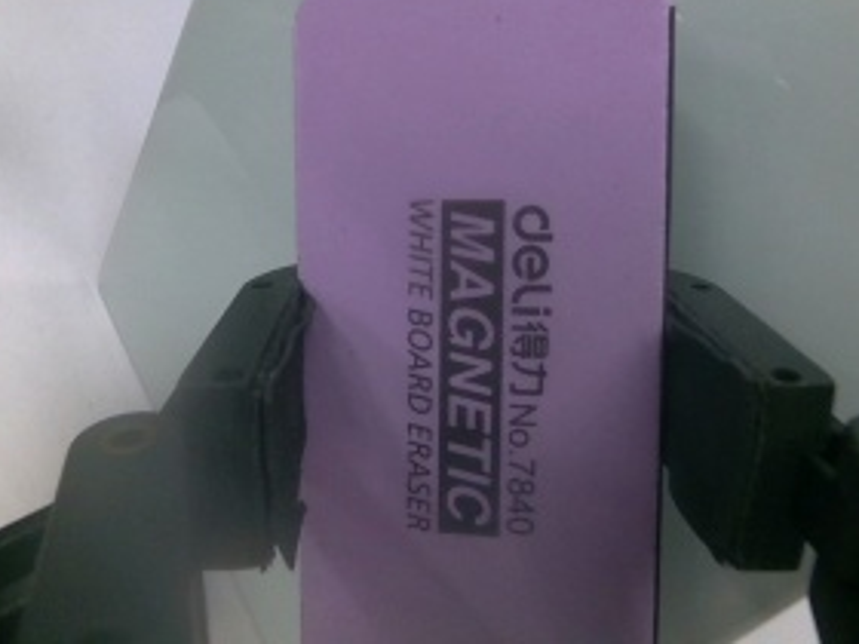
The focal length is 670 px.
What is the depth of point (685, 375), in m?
0.079
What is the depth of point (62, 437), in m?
0.225
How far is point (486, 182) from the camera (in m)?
0.084
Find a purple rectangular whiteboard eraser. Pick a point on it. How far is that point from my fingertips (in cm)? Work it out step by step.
Where the fingertips would meet: pixel (465, 314), depth ≈ 11.2 cm
Purple rectangular whiteboard eraser: pixel (483, 62), depth ≈ 8.4 cm
Ahead = object depth - fingertip depth = 8.4 - 11.2 = -2.8 cm
Right of the fingertips ≈ 0.0 cm
Down from the fingertips ≈ -3.3 cm
Distance = √(ahead² + right² + down²) = √((-2.8)² + 0.0² + (-3.3)²) = 4.3 cm
